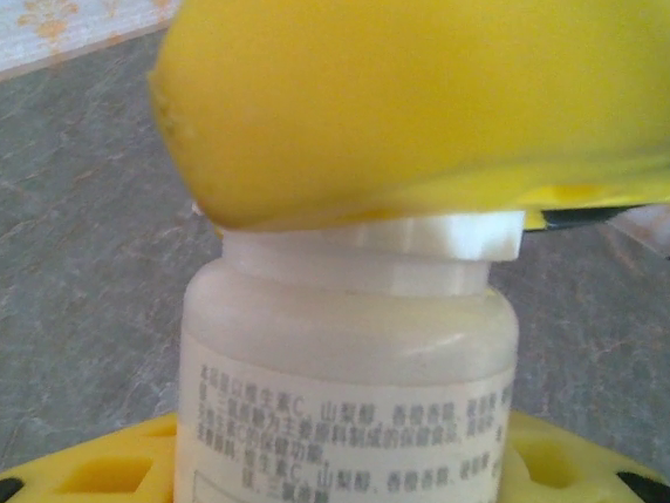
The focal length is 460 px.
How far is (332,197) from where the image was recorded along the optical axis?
4.8 centimetres

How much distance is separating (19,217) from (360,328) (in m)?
0.359

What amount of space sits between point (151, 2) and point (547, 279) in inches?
20.75

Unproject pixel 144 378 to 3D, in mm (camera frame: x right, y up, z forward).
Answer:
(-119, -79, 282)

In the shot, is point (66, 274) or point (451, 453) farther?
point (66, 274)

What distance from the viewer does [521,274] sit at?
17.76 inches

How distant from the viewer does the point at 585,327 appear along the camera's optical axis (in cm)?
43.2

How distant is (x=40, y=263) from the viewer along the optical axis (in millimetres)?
307

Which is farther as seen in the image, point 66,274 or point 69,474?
point 66,274

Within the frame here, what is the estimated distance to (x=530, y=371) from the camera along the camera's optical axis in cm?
38.0

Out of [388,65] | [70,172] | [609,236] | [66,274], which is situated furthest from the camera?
[609,236]

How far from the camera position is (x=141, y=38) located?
1.659 ft

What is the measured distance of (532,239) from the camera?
493mm

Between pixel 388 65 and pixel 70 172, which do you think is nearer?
pixel 388 65

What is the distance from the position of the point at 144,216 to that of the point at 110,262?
0.050 meters

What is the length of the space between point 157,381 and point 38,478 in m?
0.239

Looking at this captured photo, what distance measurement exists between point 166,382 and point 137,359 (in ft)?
0.080

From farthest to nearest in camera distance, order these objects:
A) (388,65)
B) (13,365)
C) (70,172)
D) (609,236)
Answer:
(609,236)
(70,172)
(13,365)
(388,65)

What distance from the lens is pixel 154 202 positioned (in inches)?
14.52

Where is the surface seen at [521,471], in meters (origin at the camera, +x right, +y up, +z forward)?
(0.025, -0.030, 0.063)

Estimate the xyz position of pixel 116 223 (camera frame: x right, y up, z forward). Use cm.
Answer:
(-16.7, 2.1, 34.6)

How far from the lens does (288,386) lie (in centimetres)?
5.0

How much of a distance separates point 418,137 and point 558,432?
0.054 meters
